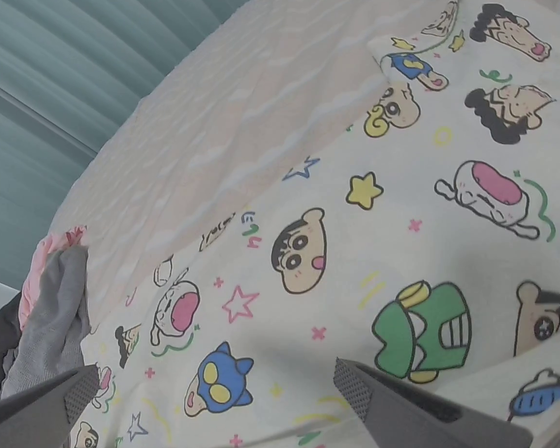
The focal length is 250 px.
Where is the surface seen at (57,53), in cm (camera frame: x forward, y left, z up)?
(74.7, 97.3, 85.7)

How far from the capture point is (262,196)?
0.613 ft

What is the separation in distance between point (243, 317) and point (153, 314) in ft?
0.26

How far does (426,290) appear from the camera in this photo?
11.7cm

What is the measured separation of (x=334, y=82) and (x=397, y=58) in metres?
0.06

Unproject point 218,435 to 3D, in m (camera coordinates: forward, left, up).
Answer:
(0.118, 0.029, -0.126)

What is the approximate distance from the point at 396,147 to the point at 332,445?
0.17 meters

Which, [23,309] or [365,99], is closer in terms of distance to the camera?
[365,99]

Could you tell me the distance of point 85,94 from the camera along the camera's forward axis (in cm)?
93.6

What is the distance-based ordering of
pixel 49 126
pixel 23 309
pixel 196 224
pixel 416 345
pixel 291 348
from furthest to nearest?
1. pixel 49 126
2. pixel 23 309
3. pixel 196 224
4. pixel 291 348
5. pixel 416 345

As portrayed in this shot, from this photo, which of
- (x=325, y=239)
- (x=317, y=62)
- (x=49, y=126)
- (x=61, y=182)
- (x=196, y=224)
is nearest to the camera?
(x=325, y=239)

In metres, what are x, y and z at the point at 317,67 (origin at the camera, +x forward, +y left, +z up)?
(0.261, -0.048, 0.171)

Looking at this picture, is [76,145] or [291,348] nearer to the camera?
[291,348]

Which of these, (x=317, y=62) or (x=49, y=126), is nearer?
(x=317, y=62)

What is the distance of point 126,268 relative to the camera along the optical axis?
0.27m

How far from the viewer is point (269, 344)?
0.456ft

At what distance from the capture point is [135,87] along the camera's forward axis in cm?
104.7

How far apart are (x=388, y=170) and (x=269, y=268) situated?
0.318ft

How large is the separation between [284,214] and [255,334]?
0.08m

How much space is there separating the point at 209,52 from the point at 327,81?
1.841ft

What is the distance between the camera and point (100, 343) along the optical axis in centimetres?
21.2

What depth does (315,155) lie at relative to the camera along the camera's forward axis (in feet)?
0.60

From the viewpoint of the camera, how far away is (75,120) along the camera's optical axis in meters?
0.98
